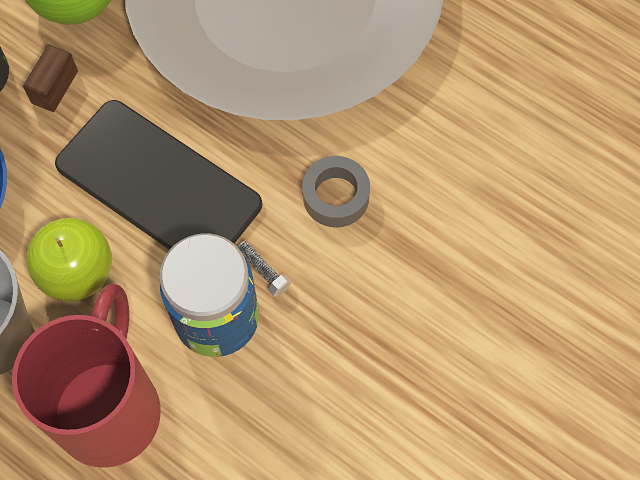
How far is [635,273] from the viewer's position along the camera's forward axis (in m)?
0.810

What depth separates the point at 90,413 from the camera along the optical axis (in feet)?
2.524

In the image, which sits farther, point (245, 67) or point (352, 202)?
point (245, 67)

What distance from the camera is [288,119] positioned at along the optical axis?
2.729 ft

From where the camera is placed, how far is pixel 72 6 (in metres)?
0.846

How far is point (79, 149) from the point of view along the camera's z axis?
842mm

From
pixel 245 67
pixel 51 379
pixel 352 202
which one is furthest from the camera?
pixel 245 67

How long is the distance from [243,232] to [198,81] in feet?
0.415

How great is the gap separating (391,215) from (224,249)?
0.164 meters

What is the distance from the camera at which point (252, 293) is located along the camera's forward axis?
0.731 metres

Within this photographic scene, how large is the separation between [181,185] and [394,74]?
0.185 metres

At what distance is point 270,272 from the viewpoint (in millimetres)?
799

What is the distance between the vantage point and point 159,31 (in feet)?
2.857

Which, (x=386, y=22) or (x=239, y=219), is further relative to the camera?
(x=386, y=22)

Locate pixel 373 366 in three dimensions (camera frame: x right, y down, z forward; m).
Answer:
(0.038, 0.091, 0.785)

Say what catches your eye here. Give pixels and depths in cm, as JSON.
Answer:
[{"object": "phone", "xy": [155, 178], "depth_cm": 83.2}, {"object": "jar", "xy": [209, 294], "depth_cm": 70.5}]

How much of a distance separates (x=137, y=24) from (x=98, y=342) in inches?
10.82

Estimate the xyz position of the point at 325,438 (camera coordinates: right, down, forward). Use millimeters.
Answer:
(4, 139, 766)
